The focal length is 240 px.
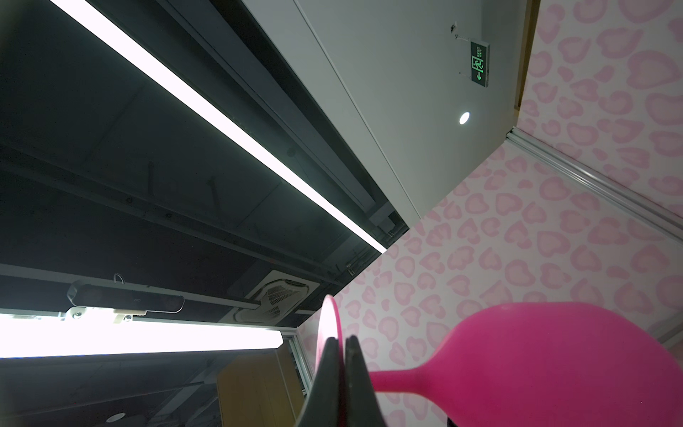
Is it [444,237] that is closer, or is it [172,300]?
[172,300]

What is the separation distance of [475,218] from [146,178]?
101.11 inches

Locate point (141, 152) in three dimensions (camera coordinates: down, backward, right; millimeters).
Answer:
(-487, -1988, -1652)

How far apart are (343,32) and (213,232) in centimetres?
198.5

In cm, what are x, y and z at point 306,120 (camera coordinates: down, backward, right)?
(-80.3, -217.4, -29.7)

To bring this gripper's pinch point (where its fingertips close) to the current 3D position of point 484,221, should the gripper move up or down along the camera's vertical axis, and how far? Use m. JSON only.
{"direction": "up", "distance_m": 0.031}

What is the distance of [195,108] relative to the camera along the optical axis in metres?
1.267

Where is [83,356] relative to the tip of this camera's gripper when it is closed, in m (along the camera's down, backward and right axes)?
(0.174, -0.312, -0.436)

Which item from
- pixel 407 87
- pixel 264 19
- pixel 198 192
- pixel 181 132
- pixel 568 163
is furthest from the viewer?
pixel 198 192

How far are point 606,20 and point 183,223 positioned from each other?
250.7cm

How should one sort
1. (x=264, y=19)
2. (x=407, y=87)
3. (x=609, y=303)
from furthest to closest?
(x=407, y=87) > (x=264, y=19) > (x=609, y=303)

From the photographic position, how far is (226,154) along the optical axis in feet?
7.562

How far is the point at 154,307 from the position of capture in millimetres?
438

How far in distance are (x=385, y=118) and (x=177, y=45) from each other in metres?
1.544

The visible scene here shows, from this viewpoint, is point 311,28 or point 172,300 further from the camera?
point 311,28

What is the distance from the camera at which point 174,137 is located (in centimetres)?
202.1

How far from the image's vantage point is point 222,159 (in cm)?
232.2

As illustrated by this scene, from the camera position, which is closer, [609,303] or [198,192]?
[609,303]

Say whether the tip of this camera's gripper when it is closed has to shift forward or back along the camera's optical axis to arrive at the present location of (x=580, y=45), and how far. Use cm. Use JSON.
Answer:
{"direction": "forward", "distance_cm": 39.5}

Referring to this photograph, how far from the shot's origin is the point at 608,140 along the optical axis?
0.564m

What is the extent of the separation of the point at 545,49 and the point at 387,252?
2.186ft

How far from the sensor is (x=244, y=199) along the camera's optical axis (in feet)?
8.943

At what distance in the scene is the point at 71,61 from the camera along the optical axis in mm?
1518

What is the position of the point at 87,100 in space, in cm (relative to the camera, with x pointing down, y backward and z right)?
(-74.5, -165.8, -175.1)

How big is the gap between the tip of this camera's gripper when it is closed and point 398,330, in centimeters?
77.7

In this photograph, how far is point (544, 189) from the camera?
71.3 centimetres

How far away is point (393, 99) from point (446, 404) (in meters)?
2.027
